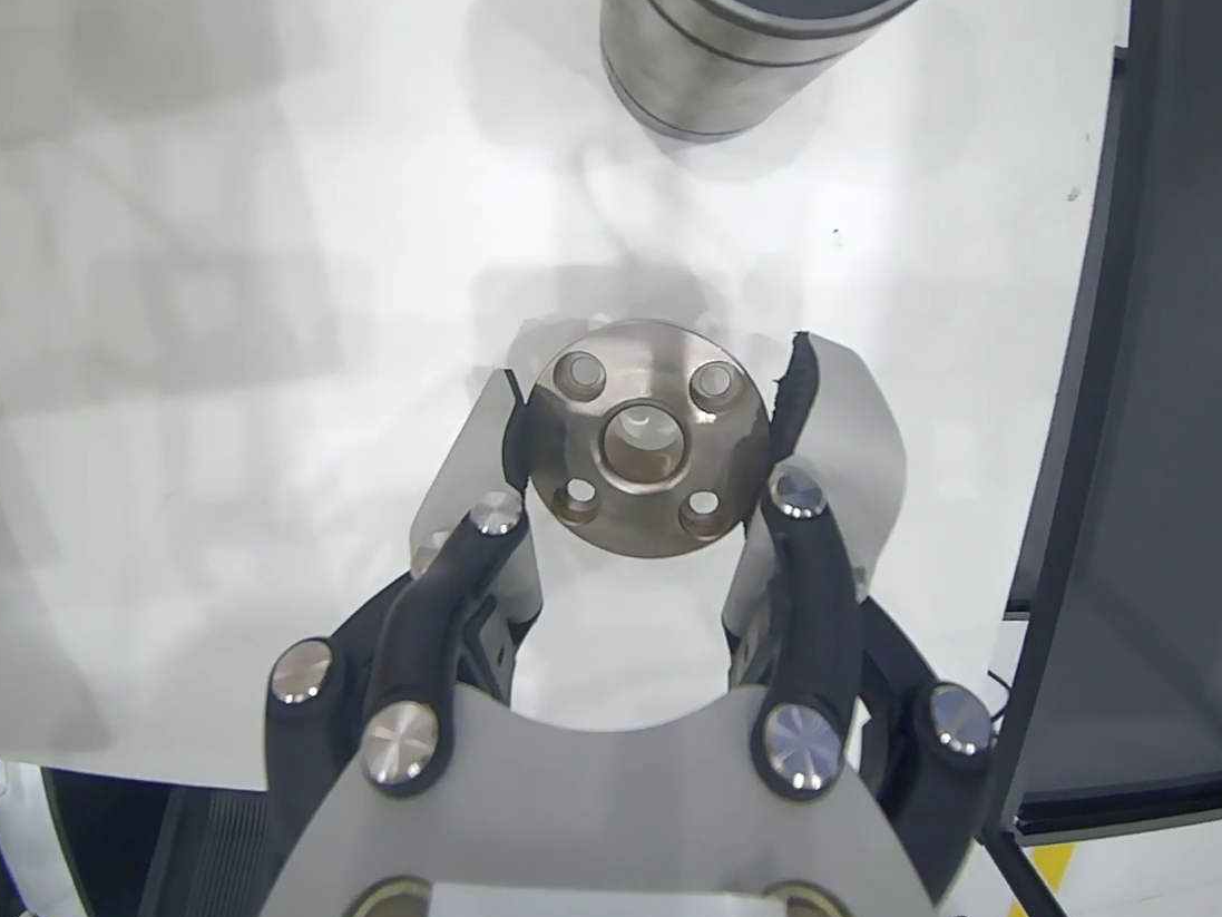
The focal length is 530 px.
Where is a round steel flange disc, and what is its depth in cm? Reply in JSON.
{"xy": [639, 441], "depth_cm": 10.9}
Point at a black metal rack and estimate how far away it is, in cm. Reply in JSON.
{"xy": [1188, 253], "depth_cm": 34.5}
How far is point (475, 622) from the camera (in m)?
0.083
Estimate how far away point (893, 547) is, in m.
0.164
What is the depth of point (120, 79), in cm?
12.7
